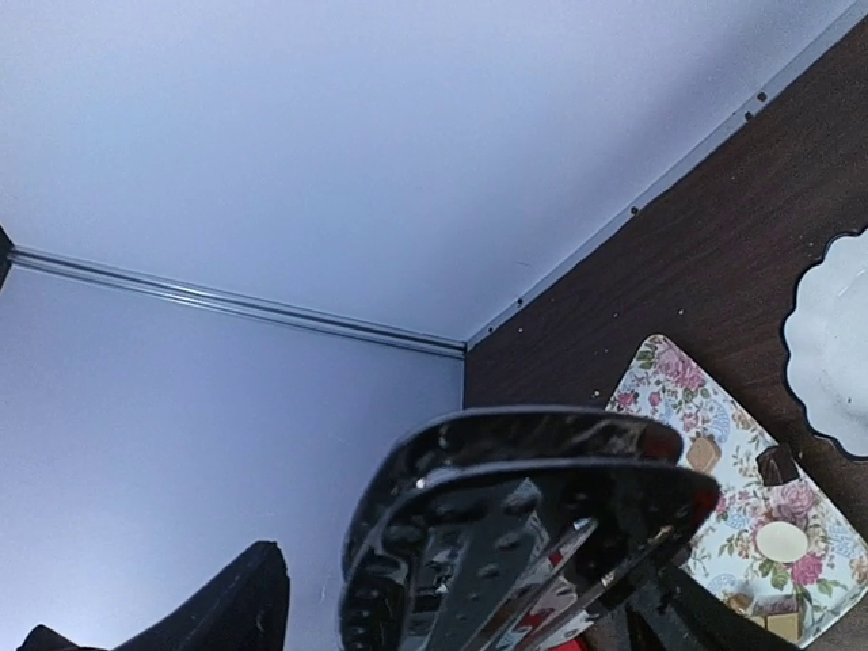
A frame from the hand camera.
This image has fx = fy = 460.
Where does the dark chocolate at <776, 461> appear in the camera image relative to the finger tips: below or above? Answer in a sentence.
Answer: In the camera image, the dark chocolate at <776, 461> is above the finger tips.
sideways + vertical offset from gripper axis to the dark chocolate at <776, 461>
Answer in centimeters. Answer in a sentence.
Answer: To line the gripper up with the dark chocolate at <776, 461> in its own frame, it should move 21.9 centimeters to the right and 9.2 centimeters down.
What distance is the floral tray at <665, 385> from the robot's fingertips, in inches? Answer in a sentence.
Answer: The separation between the fingertips and the floral tray at <665, 385> measures 14.1 inches.
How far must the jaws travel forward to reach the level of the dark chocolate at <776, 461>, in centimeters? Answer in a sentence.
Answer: Counting only the direction the gripper points, the dark chocolate at <776, 461> is ahead of the jaw tips by 11.9 centimeters.
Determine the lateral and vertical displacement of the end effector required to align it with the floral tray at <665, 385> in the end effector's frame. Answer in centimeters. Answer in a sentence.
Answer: The sideways and vertical offset from the gripper's axis to the floral tray at <665, 385> is 20.4 centimeters to the right and 12.1 centimeters down.
